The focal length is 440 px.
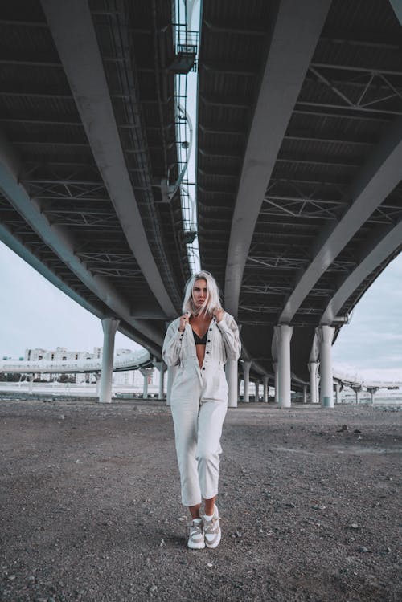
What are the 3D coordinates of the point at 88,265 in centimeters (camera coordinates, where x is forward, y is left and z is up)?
(2992, 777, 246)

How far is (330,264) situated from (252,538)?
1050 inches

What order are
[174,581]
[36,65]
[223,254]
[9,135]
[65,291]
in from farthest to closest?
1. [65,291]
2. [223,254]
3. [9,135]
4. [36,65]
5. [174,581]

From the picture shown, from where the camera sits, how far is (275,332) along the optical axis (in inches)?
1703

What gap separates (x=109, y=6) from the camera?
942 centimetres

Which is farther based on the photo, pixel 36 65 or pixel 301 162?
pixel 301 162

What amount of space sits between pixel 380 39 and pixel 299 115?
4030mm

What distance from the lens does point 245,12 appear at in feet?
36.0

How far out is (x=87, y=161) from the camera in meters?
17.8

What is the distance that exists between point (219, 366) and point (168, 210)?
18425 mm

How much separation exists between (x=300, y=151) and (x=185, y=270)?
15.2 metres

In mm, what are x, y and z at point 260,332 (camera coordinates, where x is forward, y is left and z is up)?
(57500, -7913, -4195)

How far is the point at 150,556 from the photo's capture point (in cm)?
321

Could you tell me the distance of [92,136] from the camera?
14.1 metres

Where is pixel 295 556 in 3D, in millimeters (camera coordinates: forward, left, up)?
(3254, -706, -1914)

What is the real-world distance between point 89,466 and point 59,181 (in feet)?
44.9

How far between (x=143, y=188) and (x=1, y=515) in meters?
14.3

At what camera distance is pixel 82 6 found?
30.5 ft

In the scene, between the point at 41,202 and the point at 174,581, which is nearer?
the point at 174,581

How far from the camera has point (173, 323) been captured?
13.0 feet

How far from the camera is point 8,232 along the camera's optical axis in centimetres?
2450

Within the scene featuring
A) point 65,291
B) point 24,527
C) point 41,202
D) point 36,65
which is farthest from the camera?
point 65,291

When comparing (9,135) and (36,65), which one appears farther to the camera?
(9,135)
